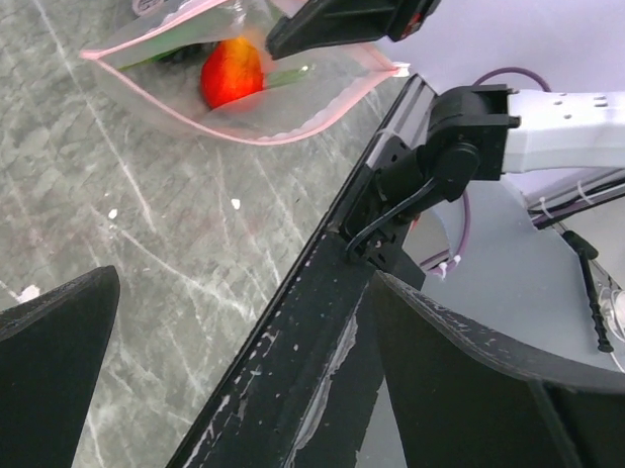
Q: fingertips—the bag located at [318, 83] distance?
A: 22.5 cm
